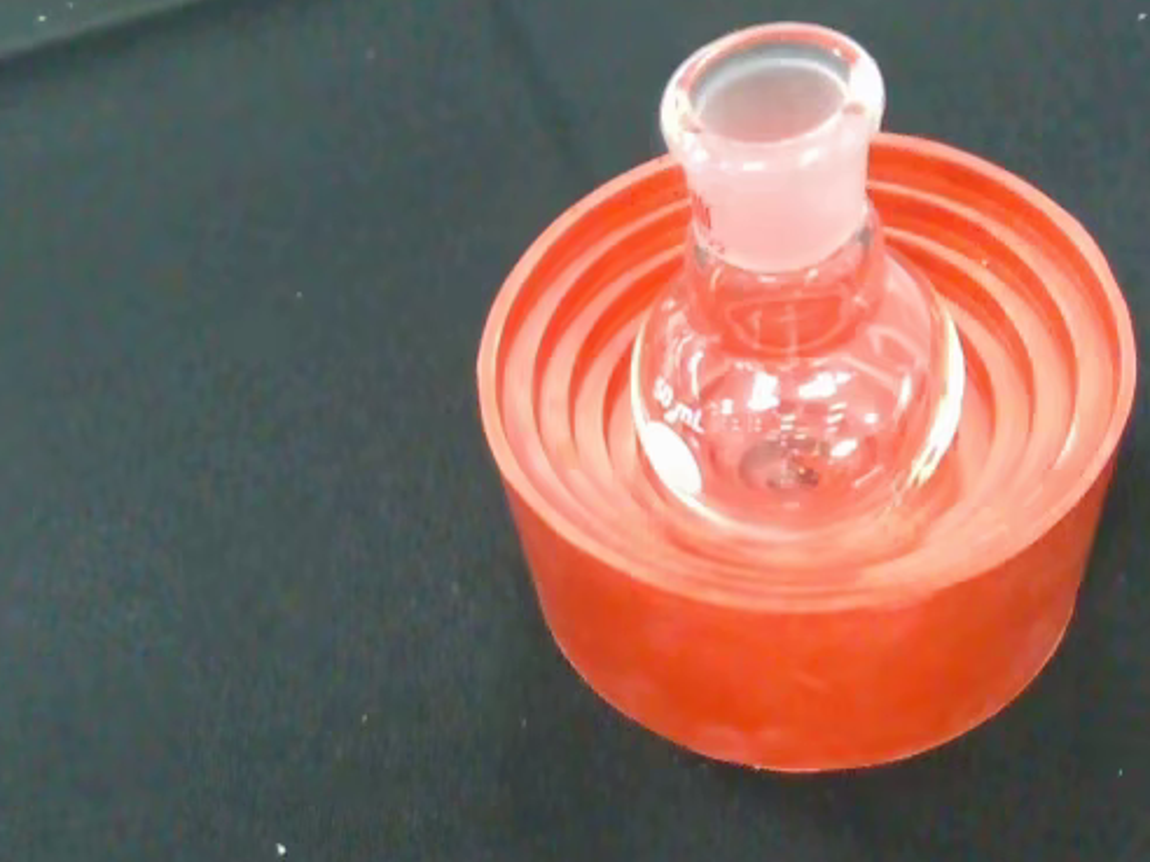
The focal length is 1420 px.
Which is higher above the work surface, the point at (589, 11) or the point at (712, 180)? the point at (712, 180)
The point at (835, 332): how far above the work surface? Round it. 6 centimetres
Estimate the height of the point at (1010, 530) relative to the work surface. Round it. 5 centimetres
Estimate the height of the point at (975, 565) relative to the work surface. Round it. 5 centimetres
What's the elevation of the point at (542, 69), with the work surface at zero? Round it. 0 centimetres
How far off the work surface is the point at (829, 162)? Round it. 9 centimetres
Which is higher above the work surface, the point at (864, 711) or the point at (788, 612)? the point at (788, 612)
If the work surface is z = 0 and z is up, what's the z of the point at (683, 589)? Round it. 5 centimetres
